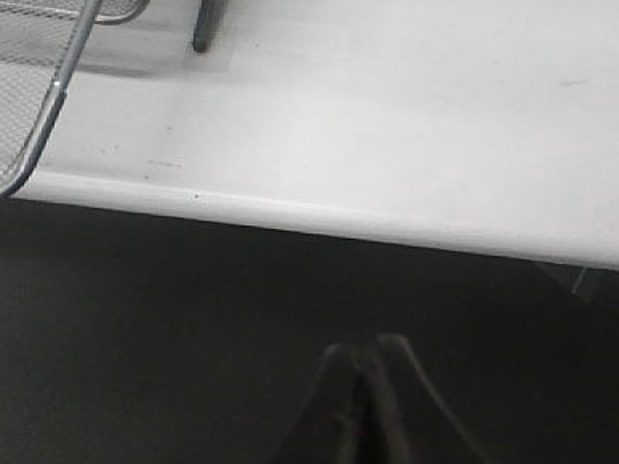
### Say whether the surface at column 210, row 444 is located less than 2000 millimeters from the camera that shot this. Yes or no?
yes

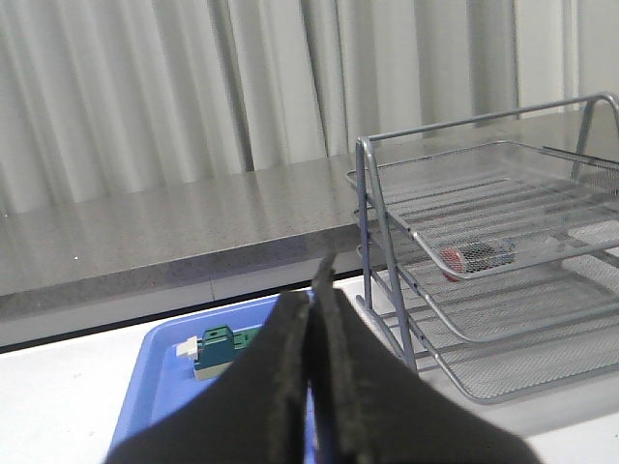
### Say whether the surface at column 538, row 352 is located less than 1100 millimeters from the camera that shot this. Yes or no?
yes

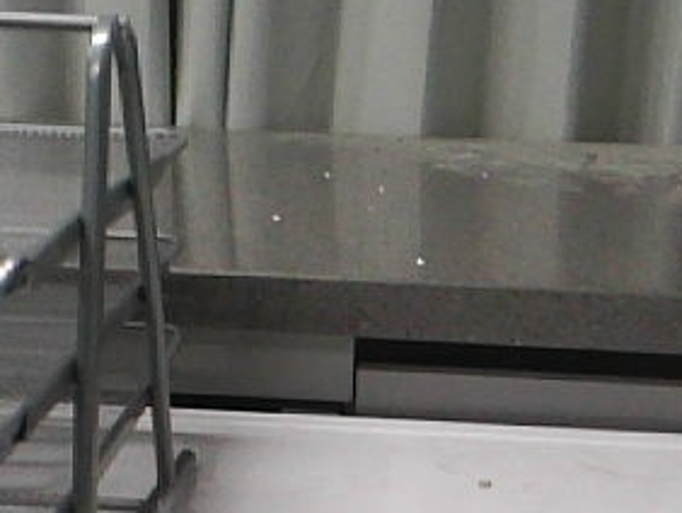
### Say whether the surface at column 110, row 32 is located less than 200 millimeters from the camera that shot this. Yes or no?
no

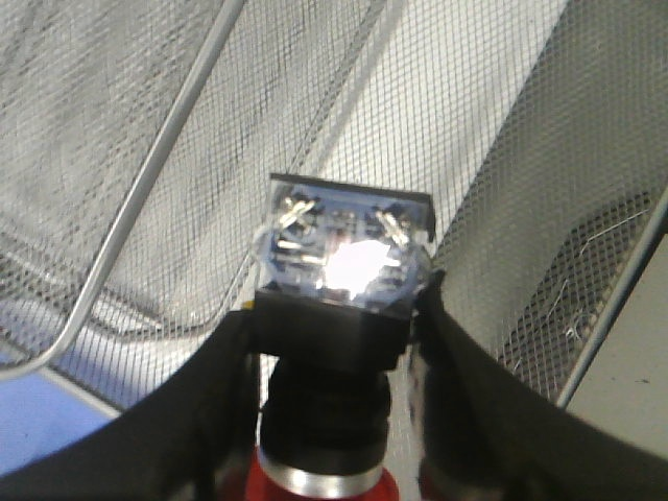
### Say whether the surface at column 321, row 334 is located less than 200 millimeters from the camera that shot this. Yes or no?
yes

